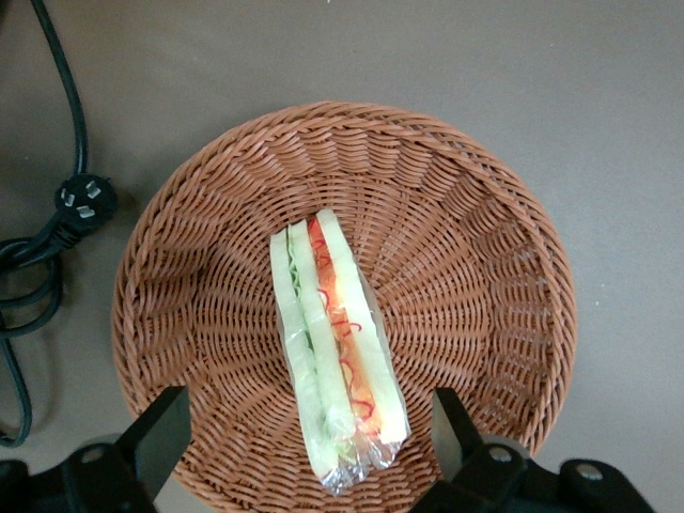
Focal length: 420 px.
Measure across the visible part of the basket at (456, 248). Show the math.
Real size ≈ 28.4 cm
Edges: (113, 307), (574, 307)
Apparent size = 574 - 113 = 461 px
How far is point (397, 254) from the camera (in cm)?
28.8
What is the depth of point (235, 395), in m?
0.310
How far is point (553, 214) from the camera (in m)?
0.302
